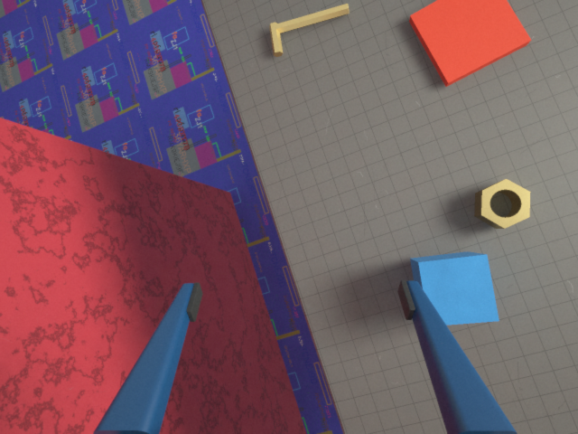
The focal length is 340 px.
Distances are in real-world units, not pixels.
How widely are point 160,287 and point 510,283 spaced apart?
595 mm

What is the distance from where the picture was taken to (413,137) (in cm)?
28.4

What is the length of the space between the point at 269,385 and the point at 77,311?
683mm

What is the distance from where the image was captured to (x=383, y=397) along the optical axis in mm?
278

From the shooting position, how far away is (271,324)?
3.910ft

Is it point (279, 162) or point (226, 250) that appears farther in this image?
point (226, 250)

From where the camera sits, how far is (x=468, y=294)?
0.751 feet

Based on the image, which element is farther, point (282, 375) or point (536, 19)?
point (282, 375)

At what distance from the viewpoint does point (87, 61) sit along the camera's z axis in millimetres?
1431

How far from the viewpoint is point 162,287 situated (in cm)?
67.5

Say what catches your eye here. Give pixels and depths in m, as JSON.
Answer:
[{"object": "tile", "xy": [467, 34], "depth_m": 0.272}, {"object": "hex key", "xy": [302, 23], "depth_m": 0.304}, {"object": "block", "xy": [458, 287], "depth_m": 0.230}, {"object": "nut", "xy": [516, 200], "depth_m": 0.257}]

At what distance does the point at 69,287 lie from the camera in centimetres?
47.6

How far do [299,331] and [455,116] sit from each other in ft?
3.348

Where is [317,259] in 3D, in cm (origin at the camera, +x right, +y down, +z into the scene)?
(2.5, 3.7, 29.6)

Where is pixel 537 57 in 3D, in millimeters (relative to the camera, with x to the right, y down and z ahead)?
(196, -126, 267)

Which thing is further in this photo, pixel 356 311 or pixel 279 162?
pixel 279 162

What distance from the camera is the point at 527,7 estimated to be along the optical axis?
0.271 metres

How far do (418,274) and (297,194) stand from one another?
0.121m
